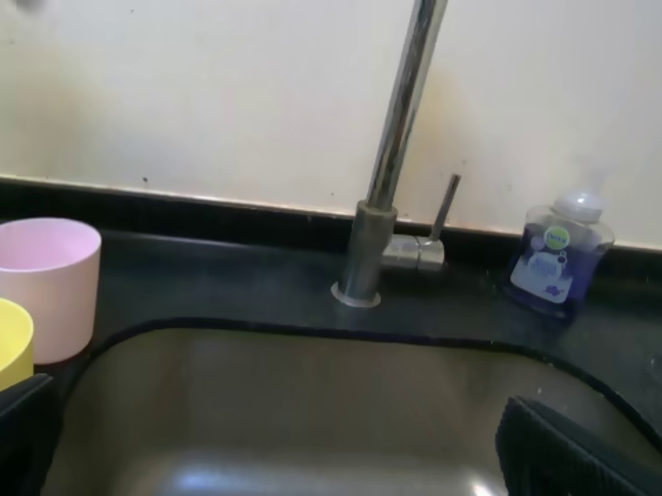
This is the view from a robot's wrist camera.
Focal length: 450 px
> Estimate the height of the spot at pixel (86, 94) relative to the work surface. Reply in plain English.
The spot at pixel (86, 94) is 0.136 meters above the work surface.
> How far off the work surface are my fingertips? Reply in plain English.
The fingertips are 0.162 meters off the work surface.
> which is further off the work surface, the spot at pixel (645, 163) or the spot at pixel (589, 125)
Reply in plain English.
Of the spot at pixel (645, 163) and the spot at pixel (589, 125), the spot at pixel (589, 125) is higher.
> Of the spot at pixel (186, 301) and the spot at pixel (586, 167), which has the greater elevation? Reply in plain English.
The one that's higher is the spot at pixel (586, 167).
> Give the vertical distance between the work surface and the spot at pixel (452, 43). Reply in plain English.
Measured up from the work surface, the spot at pixel (452, 43) is at 0.223 meters.
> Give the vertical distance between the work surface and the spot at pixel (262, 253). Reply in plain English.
Relative to the work surface, the height of the spot at pixel (262, 253) is 0.000 meters.
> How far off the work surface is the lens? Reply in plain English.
The lens's height over the work surface is 0.239 meters.
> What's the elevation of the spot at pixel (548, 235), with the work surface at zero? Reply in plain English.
The spot at pixel (548, 235) is 0.074 meters above the work surface.
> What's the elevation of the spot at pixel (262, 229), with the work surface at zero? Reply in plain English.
Relative to the work surface, the height of the spot at pixel (262, 229) is 0.022 meters.
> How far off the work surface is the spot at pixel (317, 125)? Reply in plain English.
Measured up from the work surface, the spot at pixel (317, 125) is at 0.133 meters.
